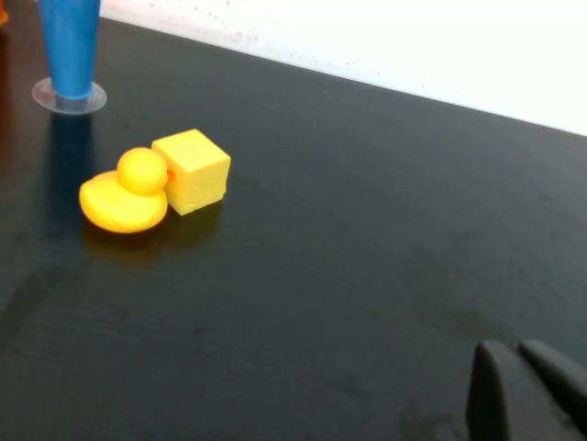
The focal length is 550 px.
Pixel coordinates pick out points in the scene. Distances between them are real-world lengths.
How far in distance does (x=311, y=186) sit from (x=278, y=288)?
0.371 feet

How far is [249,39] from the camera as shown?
56.1 centimetres

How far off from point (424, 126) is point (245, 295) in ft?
0.999

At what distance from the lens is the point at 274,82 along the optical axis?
536mm

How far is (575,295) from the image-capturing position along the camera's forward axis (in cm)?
41.6

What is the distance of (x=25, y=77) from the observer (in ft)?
1.424

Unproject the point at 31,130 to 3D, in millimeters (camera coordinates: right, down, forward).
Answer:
(-181, -71, 391)

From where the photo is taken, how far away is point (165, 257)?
0.339m

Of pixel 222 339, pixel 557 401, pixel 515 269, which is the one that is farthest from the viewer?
pixel 515 269

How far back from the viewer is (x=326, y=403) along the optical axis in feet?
0.970

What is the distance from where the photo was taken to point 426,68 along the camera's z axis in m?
0.575

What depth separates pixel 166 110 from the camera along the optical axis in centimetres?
45.3

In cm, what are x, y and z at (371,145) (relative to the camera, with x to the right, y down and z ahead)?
(7.1, -7.8, 49.9)

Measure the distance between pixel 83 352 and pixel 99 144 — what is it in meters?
0.174

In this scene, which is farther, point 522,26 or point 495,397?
point 522,26

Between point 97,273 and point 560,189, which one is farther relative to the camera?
point 560,189

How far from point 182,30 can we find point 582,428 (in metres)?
0.547

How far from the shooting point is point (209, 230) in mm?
367

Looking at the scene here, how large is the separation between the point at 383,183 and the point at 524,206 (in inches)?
5.17

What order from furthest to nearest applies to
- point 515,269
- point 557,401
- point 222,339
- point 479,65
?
point 479,65, point 515,269, point 222,339, point 557,401

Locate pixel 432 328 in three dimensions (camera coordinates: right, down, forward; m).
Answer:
(0.089, 0.061, 0.355)

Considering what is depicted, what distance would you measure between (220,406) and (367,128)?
321mm

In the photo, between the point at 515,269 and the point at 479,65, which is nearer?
the point at 515,269
